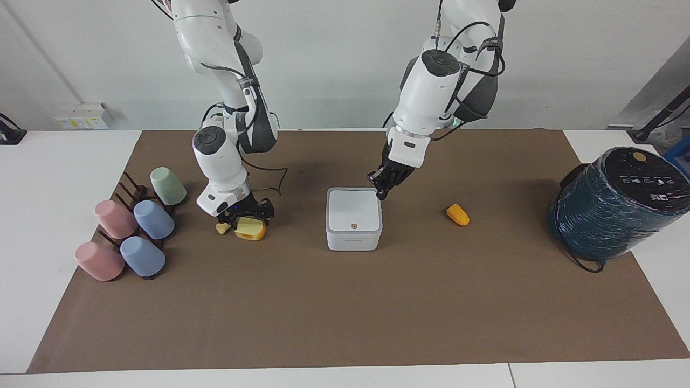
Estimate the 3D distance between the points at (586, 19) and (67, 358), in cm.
233.6
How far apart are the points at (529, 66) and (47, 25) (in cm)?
235.8
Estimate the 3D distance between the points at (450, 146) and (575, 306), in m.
0.617
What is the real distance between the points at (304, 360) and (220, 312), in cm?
24.7
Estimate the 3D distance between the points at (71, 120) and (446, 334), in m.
2.180
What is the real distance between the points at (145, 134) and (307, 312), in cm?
89.6
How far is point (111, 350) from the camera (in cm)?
79.0
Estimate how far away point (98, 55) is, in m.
1.623
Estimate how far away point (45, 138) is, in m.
1.176
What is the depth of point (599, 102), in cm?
201.2
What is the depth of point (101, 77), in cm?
171.5
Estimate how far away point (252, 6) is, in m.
1.473
